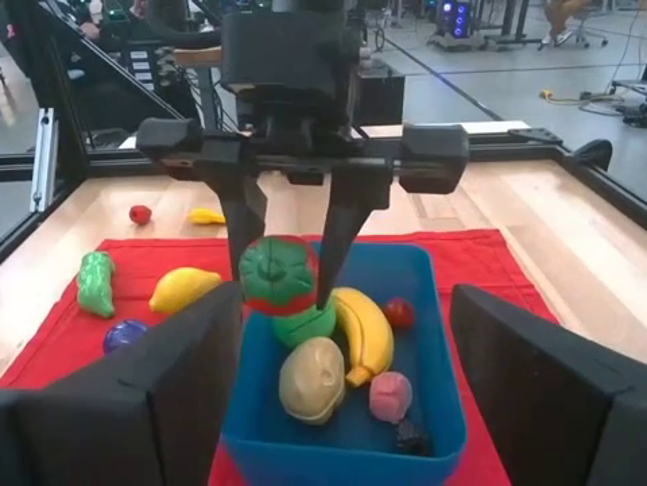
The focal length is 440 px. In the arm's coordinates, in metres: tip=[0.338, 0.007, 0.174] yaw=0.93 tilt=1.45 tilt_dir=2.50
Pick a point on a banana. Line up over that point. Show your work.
Banana: pixel (361, 319)
Spot straight below the gripper: below the image
Offset right in the image ≈ 0.026 m
Offset up in the image ≈ 0.176 m
Image right, in the arm's axes = (cos(yaw), sin(yaw)) = (cos(0.93), sin(0.93)) = (0.598, 0.802)
Image up, in the arm's axes = (-sin(yaw), cos(yaw)) = (-0.802, 0.598)
Move = offset right * image right + offset up * image up = 0.026 * (0.598, 0.802) + 0.176 * (-0.802, 0.598) = (-0.126, 0.126) m
Target = tip + move = (0.338, 0.007) + (-0.126, 0.126) = (0.212, 0.133) m
Length of the move = sqrt((-0.126)^2 + 0.126^2) = 0.178 m
Lined up before moving (within 0.02 m)? 0.178 >= 0.02, so no
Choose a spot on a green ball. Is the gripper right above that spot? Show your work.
Green ball: pixel (310, 324)
Spot straight below the gripper: below the image
Offset right in the image ≈ -0.012 m
Offset up in the image ≈ 0.167 m
Image right, in the arm's axes = (cos(yaw), sin(yaw)) = (cos(0.93), sin(0.93)) = (0.598, 0.802)
Image up, in the arm's axes = (-sin(yaw), cos(yaw)) = (-0.802, 0.598)
Move = offset right * image right + offset up * image up = -0.012 * (0.598, 0.802) + 0.167 * (-0.802, 0.598) = (-0.141, 0.090) m
Target = tip + move = (0.338, 0.007) + (-0.141, 0.090) = (0.197, 0.097) m
Length of the move = sqrt((-0.141)^2 + 0.090^2) = 0.167 m
Lined up (within 0.02 m)? 0.167 >= 0.02, so no
